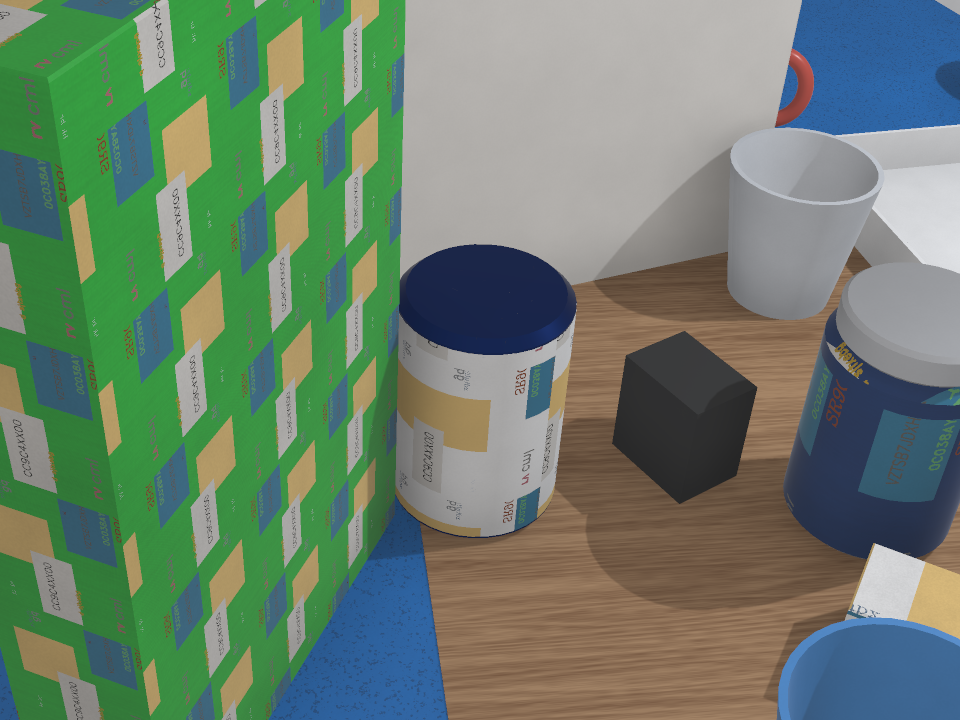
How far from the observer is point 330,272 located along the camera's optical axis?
0.442m

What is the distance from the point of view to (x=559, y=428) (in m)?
0.568

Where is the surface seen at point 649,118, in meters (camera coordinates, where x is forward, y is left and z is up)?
(0.689, -0.088, 0.125)

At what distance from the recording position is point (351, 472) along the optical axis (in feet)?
1.697

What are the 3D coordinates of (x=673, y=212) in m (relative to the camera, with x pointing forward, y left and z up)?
(0.736, -0.107, 0.082)

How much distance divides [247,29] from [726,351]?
1.344ft

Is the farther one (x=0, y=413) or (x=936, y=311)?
(x=936, y=311)

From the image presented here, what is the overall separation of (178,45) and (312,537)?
0.752 feet

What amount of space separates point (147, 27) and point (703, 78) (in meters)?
0.439

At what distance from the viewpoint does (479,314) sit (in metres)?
0.525

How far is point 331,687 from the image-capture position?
0.516 metres

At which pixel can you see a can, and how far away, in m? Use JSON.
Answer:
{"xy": [481, 388], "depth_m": 0.524}

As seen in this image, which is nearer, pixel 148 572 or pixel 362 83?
pixel 148 572

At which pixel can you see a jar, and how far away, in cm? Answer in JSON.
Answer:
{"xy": [883, 416], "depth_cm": 53.1}

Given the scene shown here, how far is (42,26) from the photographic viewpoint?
288 mm

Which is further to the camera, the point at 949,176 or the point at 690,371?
the point at 949,176

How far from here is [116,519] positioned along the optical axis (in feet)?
1.140

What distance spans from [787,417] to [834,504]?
9.5cm

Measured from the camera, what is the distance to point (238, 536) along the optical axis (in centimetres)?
42.7
